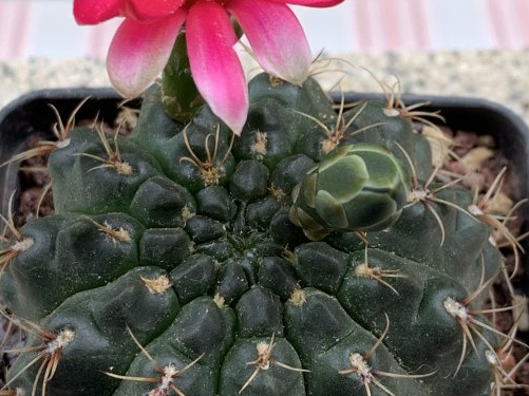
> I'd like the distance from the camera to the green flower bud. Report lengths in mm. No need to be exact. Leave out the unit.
180
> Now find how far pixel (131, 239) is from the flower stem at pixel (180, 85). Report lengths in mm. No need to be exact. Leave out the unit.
21
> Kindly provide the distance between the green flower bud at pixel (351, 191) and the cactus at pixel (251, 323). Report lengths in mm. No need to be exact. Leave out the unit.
26
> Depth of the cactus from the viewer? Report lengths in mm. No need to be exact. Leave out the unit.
198
